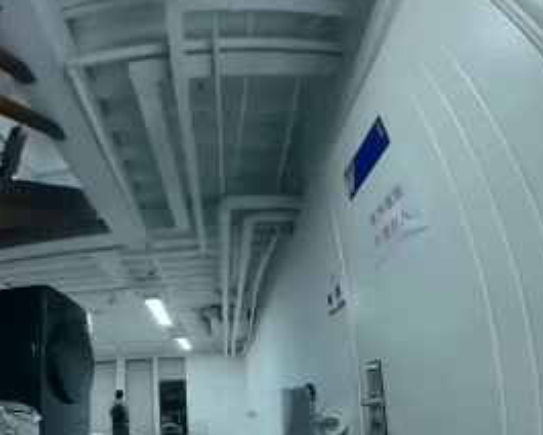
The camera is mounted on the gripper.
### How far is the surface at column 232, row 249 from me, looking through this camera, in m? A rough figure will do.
about 2.55 m

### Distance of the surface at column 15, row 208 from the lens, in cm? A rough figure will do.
about 107 cm

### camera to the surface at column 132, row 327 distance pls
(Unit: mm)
about 3914 mm

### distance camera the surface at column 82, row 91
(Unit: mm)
about 1327 mm

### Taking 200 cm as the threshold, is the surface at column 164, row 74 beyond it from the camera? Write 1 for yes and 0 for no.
0

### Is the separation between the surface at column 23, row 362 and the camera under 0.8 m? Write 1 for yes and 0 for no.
0

